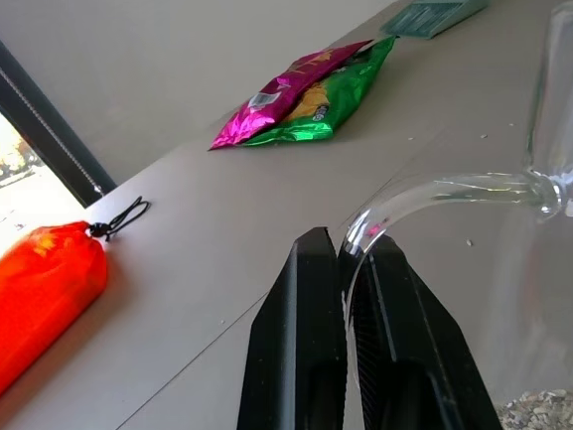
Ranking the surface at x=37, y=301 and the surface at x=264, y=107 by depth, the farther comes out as the surface at x=264, y=107.
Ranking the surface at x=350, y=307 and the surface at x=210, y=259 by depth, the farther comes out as the surface at x=210, y=259.
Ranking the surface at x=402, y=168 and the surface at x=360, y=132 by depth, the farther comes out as the surface at x=360, y=132.
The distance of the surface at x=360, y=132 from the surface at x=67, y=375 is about 0.327 m.
